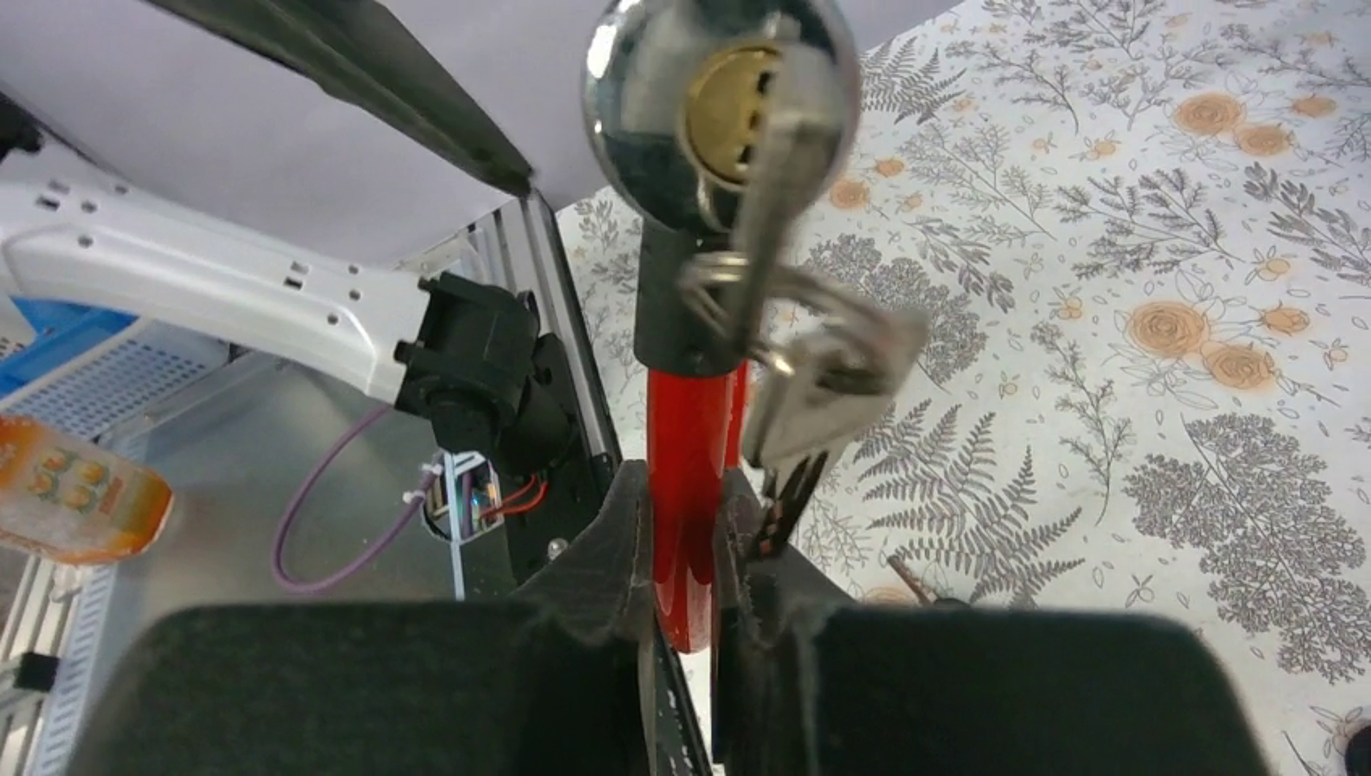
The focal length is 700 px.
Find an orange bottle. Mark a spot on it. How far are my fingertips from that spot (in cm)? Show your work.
Where the fingertips would meet: at (688, 482), depth ≈ 14.9 cm
Orange bottle: at (83, 500), depth ≈ 55.6 cm
Ahead = object depth − fingertip depth = 55.6 − 14.9 = 40.7 cm
Right of the fingertips ≈ -48.9 cm
Down from the fingertips ≈ 6.6 cm
Total distance = √(ahead² + right² + down²) = √(40.7² + (-48.9)² + 6.6²) = 64.0 cm
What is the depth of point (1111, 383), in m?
0.395
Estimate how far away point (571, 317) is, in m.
0.578
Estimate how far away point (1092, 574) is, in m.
0.348
